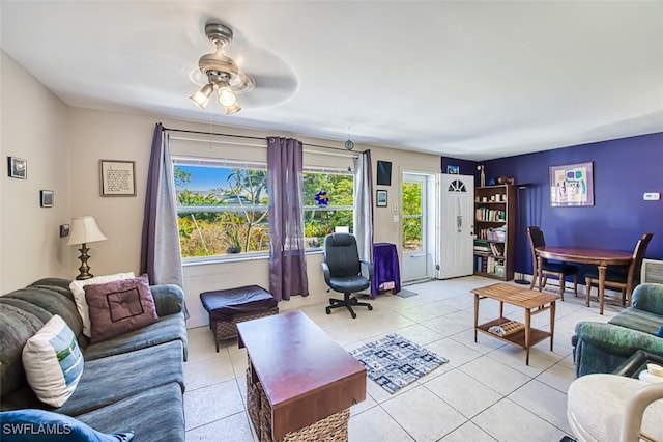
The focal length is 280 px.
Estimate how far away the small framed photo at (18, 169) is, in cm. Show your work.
Edges: (17, 157), (17, 179)
Real span ~ 14.7 cm
Span in pixels = 179 - 157 = 22 px
Distance = focal length * real span / span in pixels = 280 * 14.7 / 22 = 187.1 cm
